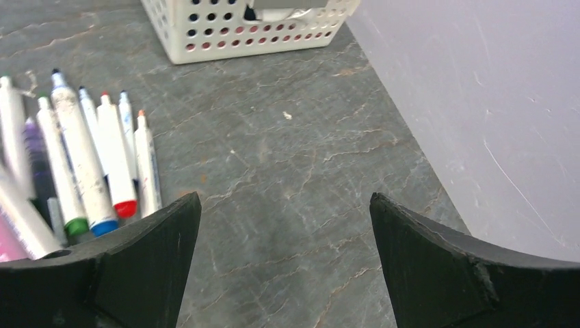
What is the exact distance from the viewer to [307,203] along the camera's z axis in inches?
9.88

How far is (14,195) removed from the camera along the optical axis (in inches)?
6.55

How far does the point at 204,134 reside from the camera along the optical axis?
9.79 inches

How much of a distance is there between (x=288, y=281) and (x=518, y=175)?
0.259 metres

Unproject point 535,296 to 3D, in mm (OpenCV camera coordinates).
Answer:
(44, 23, 52)

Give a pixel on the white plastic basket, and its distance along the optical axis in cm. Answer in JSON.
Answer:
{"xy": [205, 41], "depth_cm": 26.0}

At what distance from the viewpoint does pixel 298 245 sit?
23.0cm

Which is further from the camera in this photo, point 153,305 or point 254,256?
point 254,256

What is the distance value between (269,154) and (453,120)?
0.232 m

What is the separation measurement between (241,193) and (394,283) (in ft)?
0.476

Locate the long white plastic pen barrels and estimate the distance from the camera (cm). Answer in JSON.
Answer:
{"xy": [113, 154], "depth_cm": 19.7}

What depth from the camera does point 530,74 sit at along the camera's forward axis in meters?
0.273

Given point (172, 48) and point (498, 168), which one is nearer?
point (172, 48)

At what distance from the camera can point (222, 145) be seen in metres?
0.249

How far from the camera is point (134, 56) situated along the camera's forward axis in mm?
261

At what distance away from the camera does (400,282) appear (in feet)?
0.360

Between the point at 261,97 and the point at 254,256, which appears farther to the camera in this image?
the point at 261,97

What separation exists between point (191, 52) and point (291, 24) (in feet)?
0.343

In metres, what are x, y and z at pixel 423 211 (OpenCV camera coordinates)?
(0.133, 0.046, 0.292)
